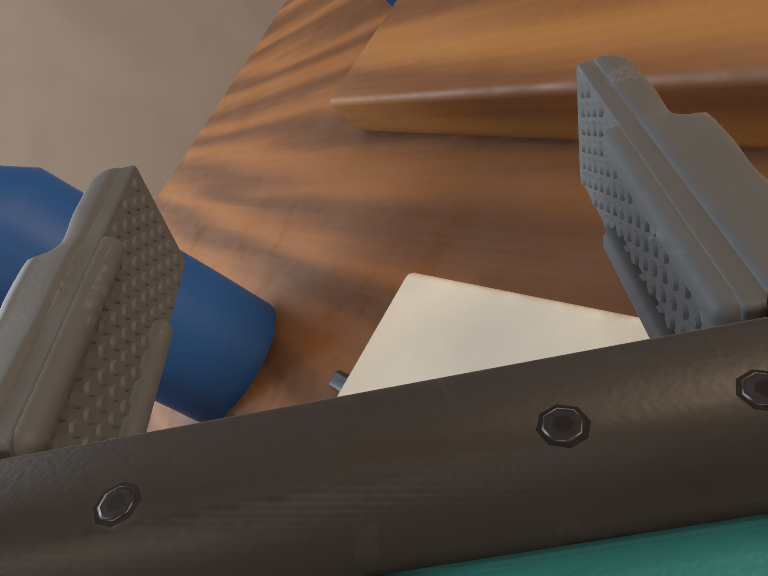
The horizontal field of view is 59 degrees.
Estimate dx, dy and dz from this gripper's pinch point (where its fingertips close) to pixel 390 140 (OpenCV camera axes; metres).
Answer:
(0.008, -0.056, 0.227)

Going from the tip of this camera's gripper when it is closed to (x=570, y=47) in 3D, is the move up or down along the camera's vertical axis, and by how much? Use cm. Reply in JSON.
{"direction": "up", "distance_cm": 5.2}

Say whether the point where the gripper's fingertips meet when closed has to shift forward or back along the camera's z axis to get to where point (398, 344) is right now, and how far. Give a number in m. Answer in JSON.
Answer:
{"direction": "forward", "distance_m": 0.074}

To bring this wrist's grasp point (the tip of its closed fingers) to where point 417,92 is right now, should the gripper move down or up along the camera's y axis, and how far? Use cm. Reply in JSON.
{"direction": "up", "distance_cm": 6.1}

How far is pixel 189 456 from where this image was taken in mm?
68

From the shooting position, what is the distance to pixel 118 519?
0.211ft

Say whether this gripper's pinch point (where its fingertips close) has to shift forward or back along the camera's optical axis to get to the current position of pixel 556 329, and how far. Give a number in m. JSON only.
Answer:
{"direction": "forward", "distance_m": 0.022}

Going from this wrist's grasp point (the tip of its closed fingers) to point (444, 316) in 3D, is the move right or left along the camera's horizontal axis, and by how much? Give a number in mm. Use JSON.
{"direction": "right", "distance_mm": 24}

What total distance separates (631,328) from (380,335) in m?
0.101

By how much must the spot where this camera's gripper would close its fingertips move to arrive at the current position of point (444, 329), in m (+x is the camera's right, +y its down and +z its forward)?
(0.023, 0.039, 0.059)

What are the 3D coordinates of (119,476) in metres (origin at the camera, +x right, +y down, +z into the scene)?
(-0.027, 0.019, 0.068)

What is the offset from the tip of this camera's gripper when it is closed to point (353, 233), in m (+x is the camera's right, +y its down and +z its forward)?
(-0.011, -0.002, 0.199)

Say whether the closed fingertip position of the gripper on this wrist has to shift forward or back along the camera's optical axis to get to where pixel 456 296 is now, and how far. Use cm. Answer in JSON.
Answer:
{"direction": "forward", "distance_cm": 6.3}

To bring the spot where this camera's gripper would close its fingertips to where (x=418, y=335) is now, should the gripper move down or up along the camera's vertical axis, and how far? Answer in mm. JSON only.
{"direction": "down", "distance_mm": 42}

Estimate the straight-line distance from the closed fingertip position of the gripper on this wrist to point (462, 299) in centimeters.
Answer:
7.3

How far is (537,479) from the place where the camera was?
2.29 inches

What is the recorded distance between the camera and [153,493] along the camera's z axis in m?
0.066

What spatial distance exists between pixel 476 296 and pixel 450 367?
24mm

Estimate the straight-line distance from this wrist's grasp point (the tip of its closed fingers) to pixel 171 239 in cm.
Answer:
4.8

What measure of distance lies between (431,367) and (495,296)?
2.9cm
